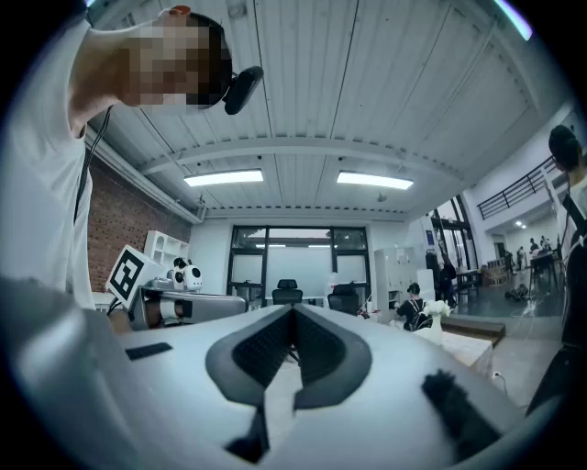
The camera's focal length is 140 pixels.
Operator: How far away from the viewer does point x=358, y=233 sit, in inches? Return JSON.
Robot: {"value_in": 140.7}
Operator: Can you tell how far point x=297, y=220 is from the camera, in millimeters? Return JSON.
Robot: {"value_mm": 3349}
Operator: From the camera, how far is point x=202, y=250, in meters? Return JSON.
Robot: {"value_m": 2.985}
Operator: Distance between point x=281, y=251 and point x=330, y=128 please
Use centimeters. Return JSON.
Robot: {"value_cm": 272.9}
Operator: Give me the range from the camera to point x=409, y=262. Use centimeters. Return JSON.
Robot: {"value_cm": 260.3}
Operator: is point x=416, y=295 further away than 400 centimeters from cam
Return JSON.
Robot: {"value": false}
